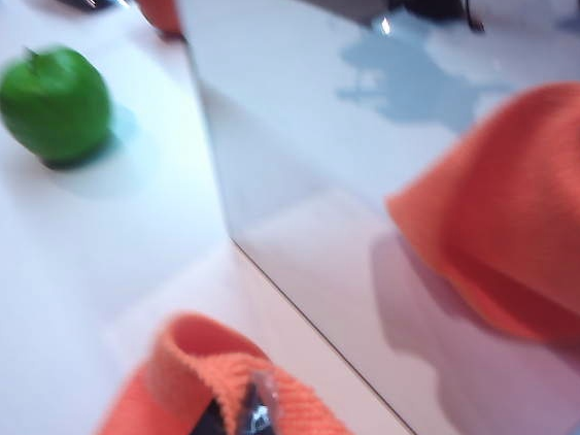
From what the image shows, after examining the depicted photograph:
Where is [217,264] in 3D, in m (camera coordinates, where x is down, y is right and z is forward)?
(0.029, -0.045, 0.292)

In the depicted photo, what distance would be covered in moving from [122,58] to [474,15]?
342 mm

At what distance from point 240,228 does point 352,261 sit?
77mm

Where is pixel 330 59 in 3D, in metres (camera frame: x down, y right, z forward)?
(-0.142, 0.036, 0.420)

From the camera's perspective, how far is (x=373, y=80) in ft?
1.291

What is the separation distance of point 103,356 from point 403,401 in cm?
16.2

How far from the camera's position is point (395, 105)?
370 mm

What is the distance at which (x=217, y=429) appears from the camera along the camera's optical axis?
0.276 feet

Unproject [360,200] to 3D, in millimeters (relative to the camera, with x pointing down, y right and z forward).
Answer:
(-11, 47, 315)

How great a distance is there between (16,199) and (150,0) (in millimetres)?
222

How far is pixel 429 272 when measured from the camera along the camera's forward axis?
0.274 metres

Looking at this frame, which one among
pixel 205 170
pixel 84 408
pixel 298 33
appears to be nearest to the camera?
pixel 84 408

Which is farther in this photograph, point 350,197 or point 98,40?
point 98,40

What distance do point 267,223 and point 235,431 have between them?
8.96 inches

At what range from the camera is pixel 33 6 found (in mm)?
564

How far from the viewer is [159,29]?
1.613 feet

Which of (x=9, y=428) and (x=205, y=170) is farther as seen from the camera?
(x=205, y=170)

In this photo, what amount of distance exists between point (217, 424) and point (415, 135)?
296mm

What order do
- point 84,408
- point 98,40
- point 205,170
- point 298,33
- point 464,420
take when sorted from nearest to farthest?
point 464,420 → point 84,408 → point 205,170 → point 298,33 → point 98,40

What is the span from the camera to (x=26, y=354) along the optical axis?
0.267 metres

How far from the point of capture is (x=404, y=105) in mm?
368

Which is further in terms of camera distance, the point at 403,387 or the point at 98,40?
the point at 98,40

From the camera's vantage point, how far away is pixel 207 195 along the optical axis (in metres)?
0.330
